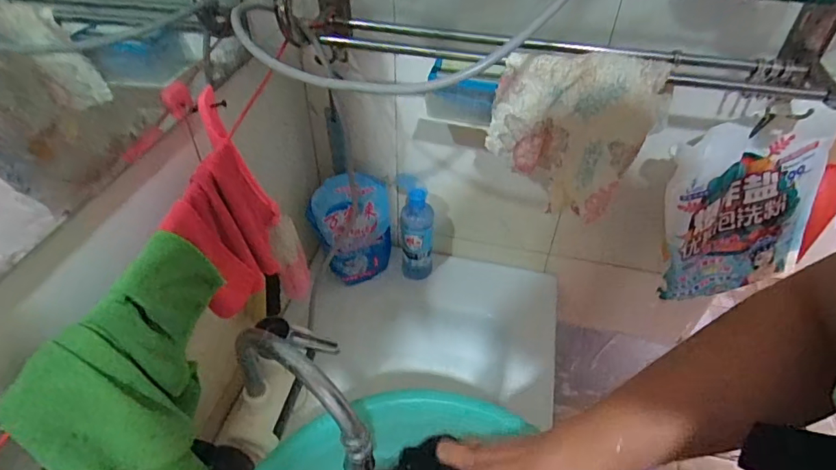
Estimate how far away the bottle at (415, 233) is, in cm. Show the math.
Edge pixels: (416, 187), (416, 280)
Real size ≈ 14.5 cm
Size in the image = 280 - 187 = 93 px
Focal length ≈ 490 px
Depth = focal length × real size / size in the image = 490 × 14.5 / 93 = 76.4 cm
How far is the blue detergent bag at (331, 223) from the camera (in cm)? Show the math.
Edge pixels: (346, 173), (346, 285)
Real size ≈ 17.1 cm
Size in the image = 285 - 173 = 112 px
Depth = focal length × real size / size in the image = 490 × 17.1 / 112 = 74.8 cm
